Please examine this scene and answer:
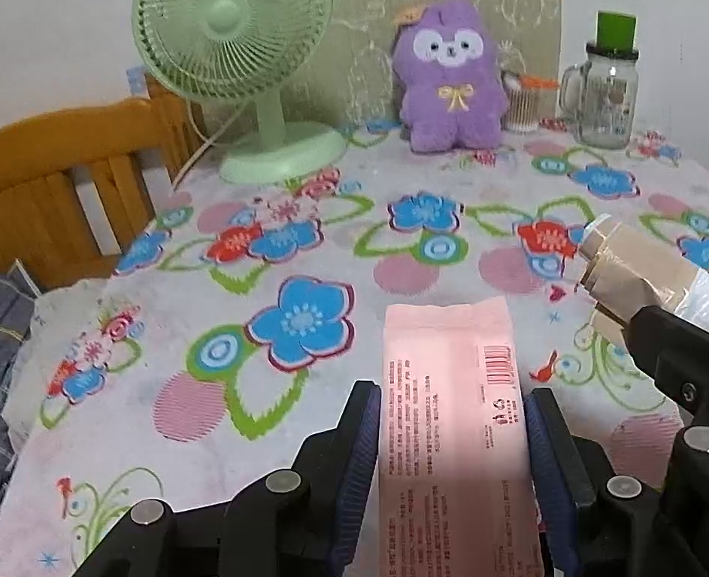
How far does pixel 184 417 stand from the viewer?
284 millimetres

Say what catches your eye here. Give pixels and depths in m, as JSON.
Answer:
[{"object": "flowered tablecloth", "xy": [295, 293], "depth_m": 0.365}, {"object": "flat pink packet", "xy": [456, 444], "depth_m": 0.108}]

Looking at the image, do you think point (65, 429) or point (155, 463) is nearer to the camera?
point (155, 463)

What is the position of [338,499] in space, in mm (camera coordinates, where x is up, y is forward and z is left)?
(-37, 77, 4)

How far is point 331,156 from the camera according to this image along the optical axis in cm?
56.7

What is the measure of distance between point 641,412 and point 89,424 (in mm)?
369

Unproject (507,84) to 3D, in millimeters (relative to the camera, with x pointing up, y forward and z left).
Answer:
(280, 564, -199)

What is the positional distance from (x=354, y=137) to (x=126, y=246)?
479mm

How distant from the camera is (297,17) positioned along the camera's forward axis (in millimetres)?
402

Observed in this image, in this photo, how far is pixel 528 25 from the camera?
56.2cm

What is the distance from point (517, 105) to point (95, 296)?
619 millimetres

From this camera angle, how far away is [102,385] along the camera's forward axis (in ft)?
1.029

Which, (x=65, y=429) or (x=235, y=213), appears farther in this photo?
(x=235, y=213)

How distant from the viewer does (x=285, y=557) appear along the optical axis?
2.65 inches

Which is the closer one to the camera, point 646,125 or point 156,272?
point 156,272

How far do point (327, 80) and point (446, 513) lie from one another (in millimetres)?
651

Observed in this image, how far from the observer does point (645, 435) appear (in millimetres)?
218

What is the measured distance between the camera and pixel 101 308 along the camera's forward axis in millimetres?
383
